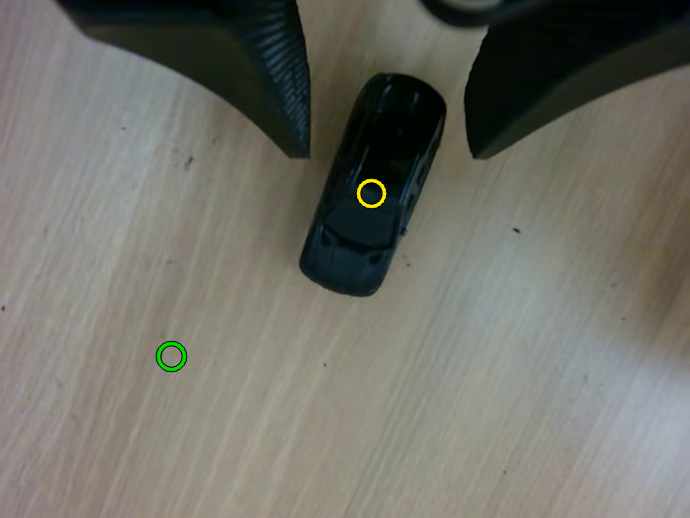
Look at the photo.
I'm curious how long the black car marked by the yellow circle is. 67 mm.
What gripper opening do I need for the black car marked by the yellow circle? 27 mm.
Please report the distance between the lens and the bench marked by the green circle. 142 mm.
